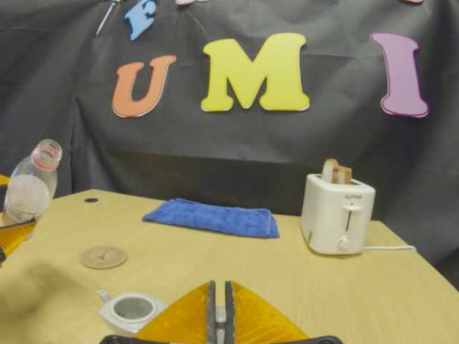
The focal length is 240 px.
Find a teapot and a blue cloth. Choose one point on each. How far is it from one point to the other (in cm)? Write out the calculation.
Teapot: pixel (132, 310), depth ≈ 20.9 cm
Blue cloth: pixel (214, 217), depth ≈ 65.7 cm
Gap across the image ≈ 10.8 cm
Depth gap = 65.7 - 20.9 = 44.8 cm
Total distance = √(gap across the image² + depth gap²) = √(10.8² + 44.8²) = 46.1 cm
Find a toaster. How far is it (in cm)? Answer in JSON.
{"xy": [338, 213], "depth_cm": 42.3}
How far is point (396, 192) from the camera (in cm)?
57.1
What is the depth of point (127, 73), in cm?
93.5
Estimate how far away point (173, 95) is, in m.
0.831
